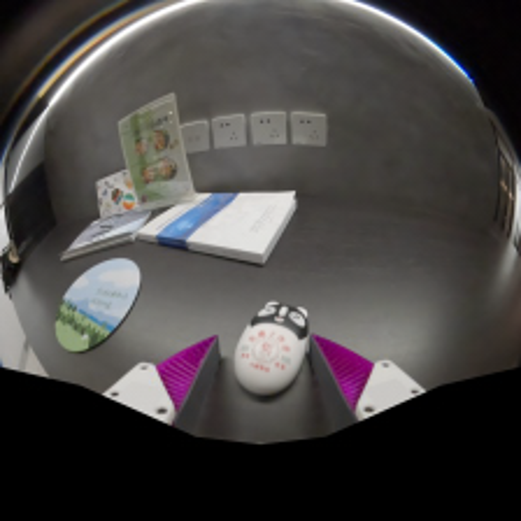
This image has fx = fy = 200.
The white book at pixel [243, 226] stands four centimetres high.
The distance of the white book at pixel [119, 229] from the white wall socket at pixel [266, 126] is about forty-six centimetres.
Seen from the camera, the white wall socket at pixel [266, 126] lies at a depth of forty-three centimetres.
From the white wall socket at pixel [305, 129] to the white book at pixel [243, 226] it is thirty-one centimetres.
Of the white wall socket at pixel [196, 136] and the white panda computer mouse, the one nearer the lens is the white panda computer mouse.
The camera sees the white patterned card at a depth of fifty-four centimetres.
